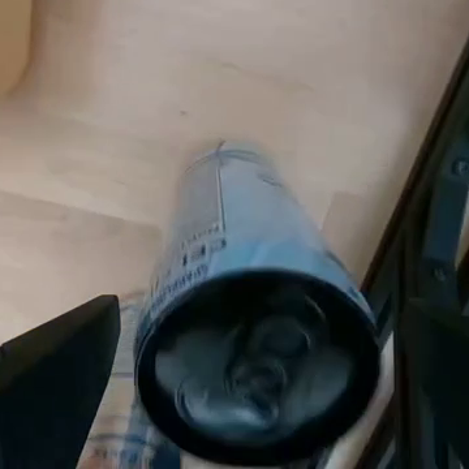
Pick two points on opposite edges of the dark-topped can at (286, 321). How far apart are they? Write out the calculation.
Actual size: about 6.1 cm
Edge pixels: (152, 280), (377, 350)
Size in pixels = sqrt((377 - 152)^2 + (350 - 280)^2) = 236 px
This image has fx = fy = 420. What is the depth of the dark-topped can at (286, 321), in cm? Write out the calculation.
Depth = focal length * actual size / size in pixels = 420 * 6.1 / 236 = 10.9 cm
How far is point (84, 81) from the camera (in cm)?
21.1
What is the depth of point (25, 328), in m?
0.265
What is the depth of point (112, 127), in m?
0.220
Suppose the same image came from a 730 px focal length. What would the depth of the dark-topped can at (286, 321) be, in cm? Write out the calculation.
Depth = focal length * actual size / size in pixels = 730 * 6.1 / 236 = 18.9 cm
